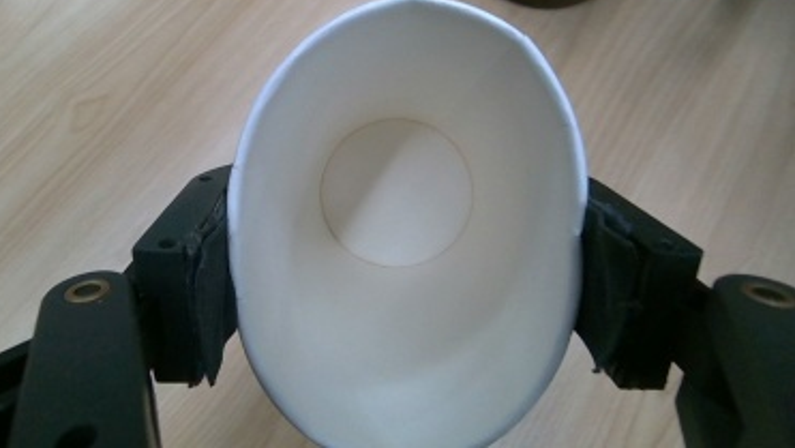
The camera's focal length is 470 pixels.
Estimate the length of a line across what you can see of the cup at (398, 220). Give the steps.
Real size ~ 6.3 cm
Opposite edges: (230, 220), (579, 220)
Size in the image = 579 - 230 = 349 px
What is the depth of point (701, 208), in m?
0.235
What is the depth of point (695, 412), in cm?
6.5
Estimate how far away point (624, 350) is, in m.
0.074
